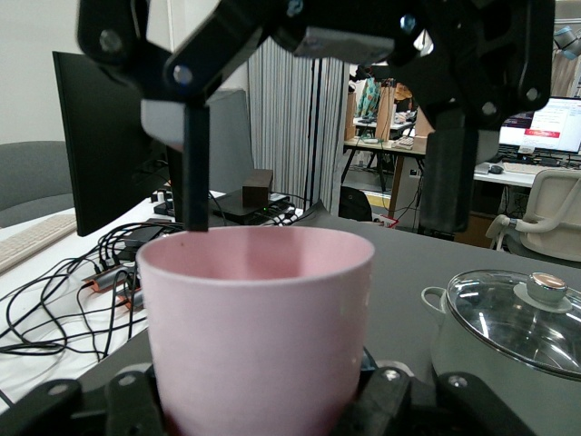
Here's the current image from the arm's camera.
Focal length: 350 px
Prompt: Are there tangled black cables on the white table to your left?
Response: Yes, a tangle of black cables lies on the white table.

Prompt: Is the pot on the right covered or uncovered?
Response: The pot is covered with a glass lid.

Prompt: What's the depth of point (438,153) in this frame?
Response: 17.1 centimetres

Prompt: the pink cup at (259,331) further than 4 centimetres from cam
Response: yes

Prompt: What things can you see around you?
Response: I can see a pink cup, a pot with a glass lid, black cables, a keyboard, monitors, chairs, desks and a grey curtain, with my gripper at the edges.

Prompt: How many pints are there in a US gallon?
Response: Eight pints.

